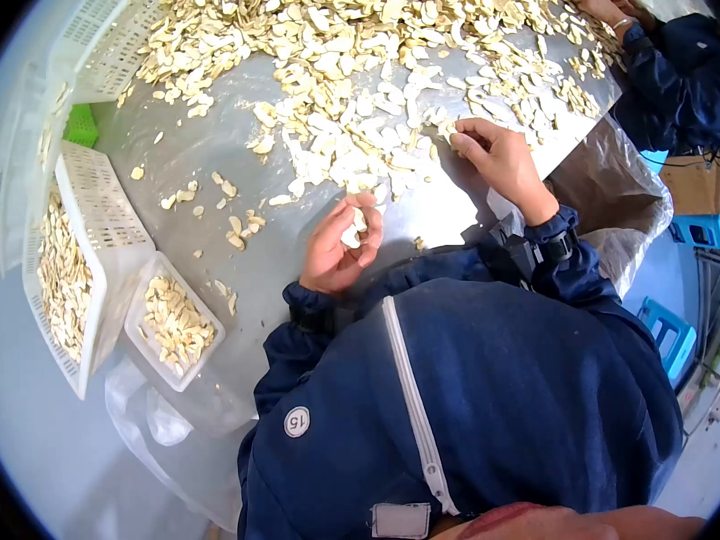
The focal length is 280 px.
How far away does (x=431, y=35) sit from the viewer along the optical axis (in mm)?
300

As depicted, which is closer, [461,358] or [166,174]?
[461,358]

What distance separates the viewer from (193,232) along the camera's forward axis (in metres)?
0.41

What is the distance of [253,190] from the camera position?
1.278 feet

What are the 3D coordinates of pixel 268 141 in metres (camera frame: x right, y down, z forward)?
(-0.138, -0.190, 0.367)

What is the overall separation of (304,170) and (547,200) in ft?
1.05

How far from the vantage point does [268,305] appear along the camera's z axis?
0.43 metres

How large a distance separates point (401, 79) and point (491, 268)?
12.33 inches

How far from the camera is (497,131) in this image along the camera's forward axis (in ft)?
0.87

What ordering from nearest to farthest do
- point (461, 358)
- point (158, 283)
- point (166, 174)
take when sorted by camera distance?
point (461, 358) → point (166, 174) → point (158, 283)

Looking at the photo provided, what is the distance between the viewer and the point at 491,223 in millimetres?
375

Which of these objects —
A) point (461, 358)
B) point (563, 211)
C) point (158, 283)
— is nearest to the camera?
point (461, 358)

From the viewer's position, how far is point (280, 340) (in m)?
0.37

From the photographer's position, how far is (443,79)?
0.33m

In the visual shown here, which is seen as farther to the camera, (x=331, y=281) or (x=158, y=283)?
(x=158, y=283)

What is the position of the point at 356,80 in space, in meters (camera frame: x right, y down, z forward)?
(-0.008, -0.277, 0.338)

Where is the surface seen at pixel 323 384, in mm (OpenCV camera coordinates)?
(-32, 99, 224)

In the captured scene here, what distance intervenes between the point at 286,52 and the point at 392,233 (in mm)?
329

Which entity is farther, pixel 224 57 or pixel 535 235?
pixel 224 57

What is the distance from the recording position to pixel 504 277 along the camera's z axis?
387 millimetres

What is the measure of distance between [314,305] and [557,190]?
1.05 meters

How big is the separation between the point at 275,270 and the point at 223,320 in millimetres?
146

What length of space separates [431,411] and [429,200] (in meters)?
0.29
